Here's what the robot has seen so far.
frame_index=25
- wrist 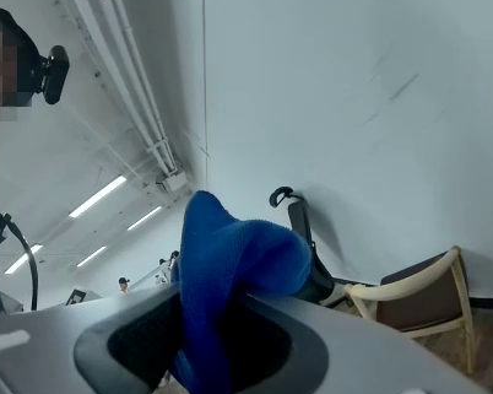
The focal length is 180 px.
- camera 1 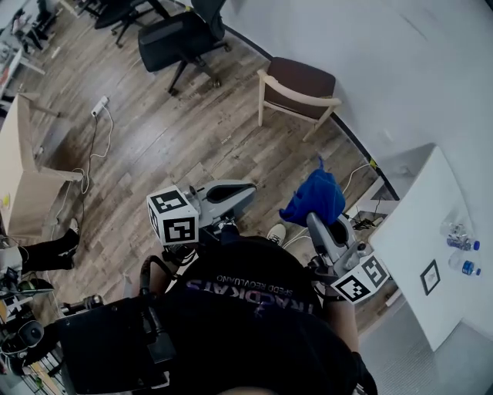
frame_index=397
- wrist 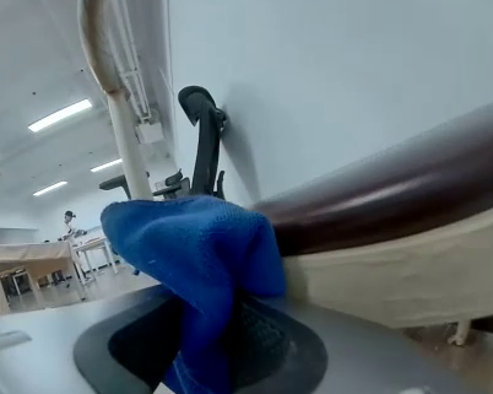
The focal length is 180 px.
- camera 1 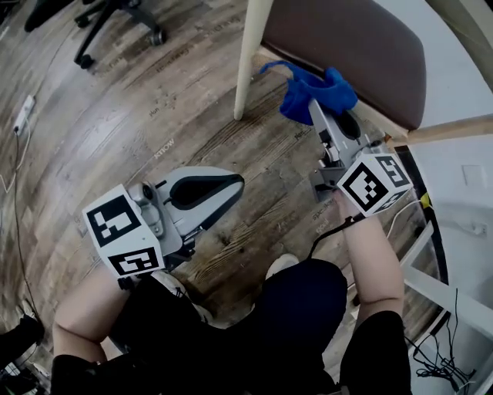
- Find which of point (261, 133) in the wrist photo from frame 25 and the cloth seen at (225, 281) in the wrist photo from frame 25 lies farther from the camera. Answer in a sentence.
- My answer is point (261, 133) in the wrist photo from frame 25.
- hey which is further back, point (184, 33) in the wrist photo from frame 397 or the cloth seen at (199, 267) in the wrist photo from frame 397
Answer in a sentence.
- Point (184, 33) in the wrist photo from frame 397, it's more distant.
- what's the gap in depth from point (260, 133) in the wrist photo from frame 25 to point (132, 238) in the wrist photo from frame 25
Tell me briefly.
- Around 4.26 m, I think.
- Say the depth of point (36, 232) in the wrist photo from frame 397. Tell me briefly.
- Close to 3.63 m.
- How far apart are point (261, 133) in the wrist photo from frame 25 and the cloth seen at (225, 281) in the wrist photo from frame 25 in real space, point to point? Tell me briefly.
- About 1.36 m apart.
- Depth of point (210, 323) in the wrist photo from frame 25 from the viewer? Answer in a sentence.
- It's roughly 0.08 m from the lens.
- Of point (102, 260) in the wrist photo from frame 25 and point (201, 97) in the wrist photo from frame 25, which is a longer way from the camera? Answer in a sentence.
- Point (102, 260) in the wrist photo from frame 25 sits farther back.
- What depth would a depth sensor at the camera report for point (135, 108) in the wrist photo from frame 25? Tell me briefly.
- About 1.72 m from the camera.
